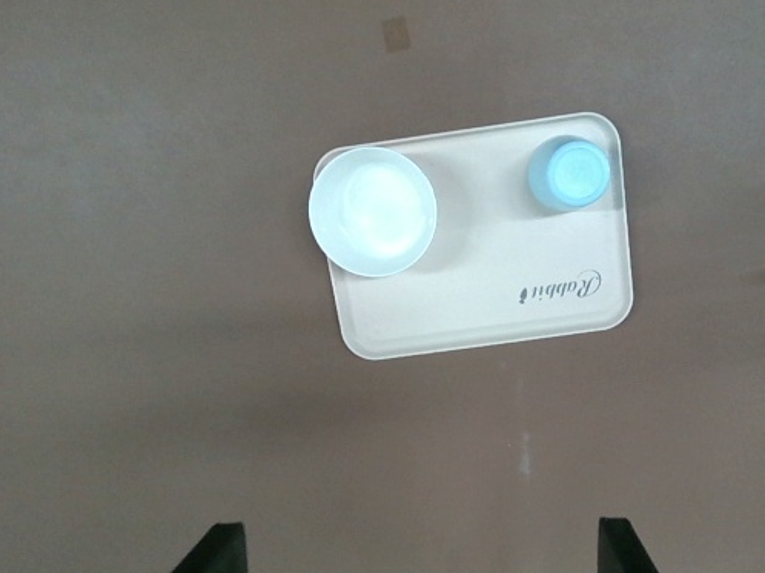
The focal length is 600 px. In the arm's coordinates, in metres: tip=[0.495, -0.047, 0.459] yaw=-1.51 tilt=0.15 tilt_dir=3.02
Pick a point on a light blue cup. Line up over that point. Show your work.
Light blue cup: at (569, 169)
Going straight down, the gripper lands at: (464, 262)
Gap right in the image ~ 0.095 m
Gap up in the image ~ 0.092 m
Image right, in the arm's axes = (cos(yaw), sin(yaw)) = (cos(-1.51), sin(-1.51)) = (0.061, -0.998)
Image up, in the arm's axes = (-sin(yaw), cos(yaw)) = (0.998, 0.061)
Move = gap right * image right + gap up * image up = 0.095 * (0.061, -0.998) + 0.092 * (0.998, 0.061) = (0.098, -0.089) m
Goal = tip + move = (0.495, -0.047) + (0.098, -0.089) = (0.593, -0.136) m
Distance to move = sqrt(0.098**2 + (-0.089)**2) = 0.132 m
Lined up before moving (within 0.02 m)? 0.132 >= 0.02, so no
